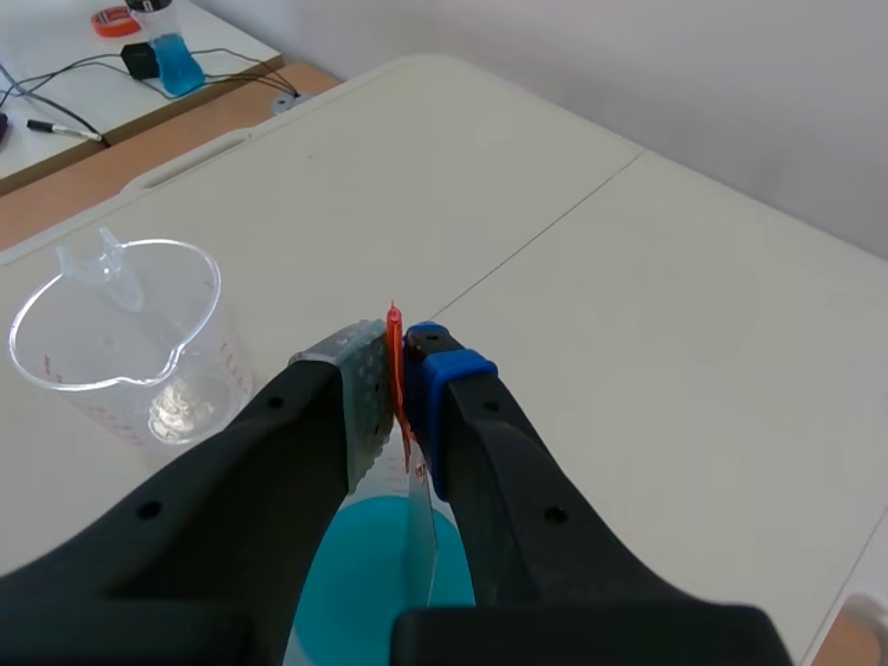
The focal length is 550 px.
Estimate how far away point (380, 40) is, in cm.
81.5
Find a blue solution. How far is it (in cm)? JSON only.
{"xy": [181, 70], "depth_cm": 90.1}
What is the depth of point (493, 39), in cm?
66.7
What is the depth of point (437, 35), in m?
0.727
